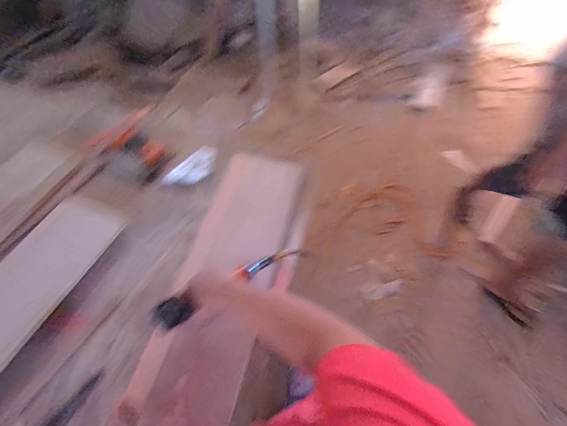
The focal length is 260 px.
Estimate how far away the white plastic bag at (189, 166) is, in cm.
84.3
